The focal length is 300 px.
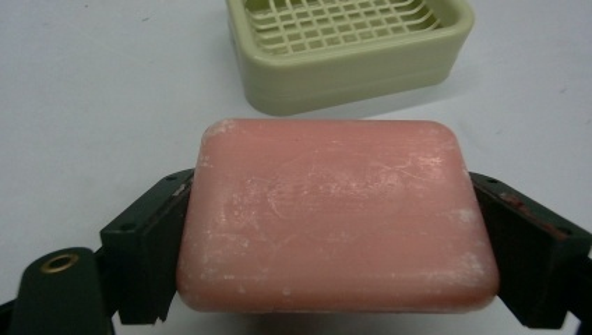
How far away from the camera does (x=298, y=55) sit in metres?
0.14

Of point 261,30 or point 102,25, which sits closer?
point 261,30

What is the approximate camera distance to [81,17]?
196 millimetres

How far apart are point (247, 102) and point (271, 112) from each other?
0.02 meters

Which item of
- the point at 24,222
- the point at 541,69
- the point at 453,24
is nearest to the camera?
the point at 24,222

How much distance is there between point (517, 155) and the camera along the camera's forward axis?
0.15 metres

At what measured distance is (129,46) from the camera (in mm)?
184

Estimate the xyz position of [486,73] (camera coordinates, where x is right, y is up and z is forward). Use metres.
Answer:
(0.114, 0.056, 0.179)

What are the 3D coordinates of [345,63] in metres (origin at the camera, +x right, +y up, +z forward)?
(0.024, 0.048, 0.141)

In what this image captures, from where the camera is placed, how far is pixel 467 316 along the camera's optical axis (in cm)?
11.5

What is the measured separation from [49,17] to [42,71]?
5.0cm

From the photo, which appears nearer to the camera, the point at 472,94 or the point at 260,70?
the point at 260,70

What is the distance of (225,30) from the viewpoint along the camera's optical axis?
193 millimetres

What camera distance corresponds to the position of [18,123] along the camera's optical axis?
15.5cm

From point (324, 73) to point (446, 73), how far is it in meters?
0.07

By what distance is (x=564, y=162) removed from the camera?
150mm
